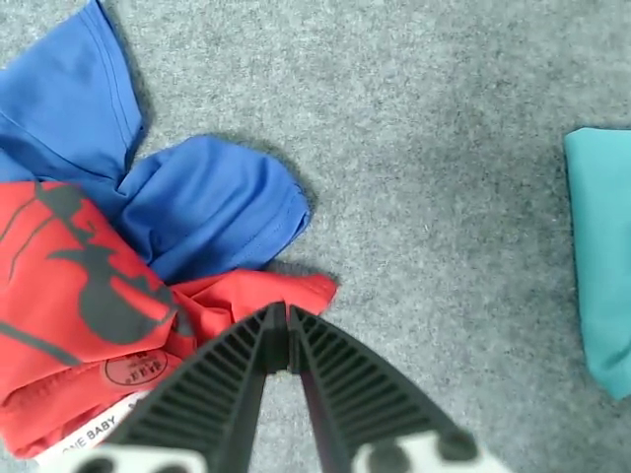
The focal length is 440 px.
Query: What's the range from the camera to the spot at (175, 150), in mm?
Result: It's 273 mm away.
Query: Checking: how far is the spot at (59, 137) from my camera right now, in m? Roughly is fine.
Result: 0.29 m.
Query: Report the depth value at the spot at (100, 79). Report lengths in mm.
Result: Somewhere near 286 mm.
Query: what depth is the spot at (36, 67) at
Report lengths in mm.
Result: The spot at (36, 67) sits about 285 mm away.
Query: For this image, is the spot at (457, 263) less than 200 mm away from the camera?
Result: No.
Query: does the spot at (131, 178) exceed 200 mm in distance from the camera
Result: Yes.
